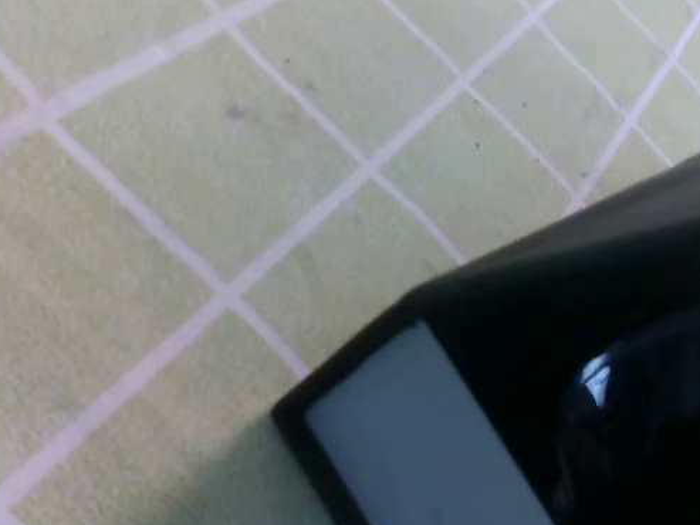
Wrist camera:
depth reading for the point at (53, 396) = 116mm
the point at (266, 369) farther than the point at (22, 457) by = 25mm
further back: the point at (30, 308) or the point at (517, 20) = the point at (517, 20)
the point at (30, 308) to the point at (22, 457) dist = 22mm
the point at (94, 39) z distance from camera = 154mm
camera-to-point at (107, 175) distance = 140mm
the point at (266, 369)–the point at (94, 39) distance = 66mm
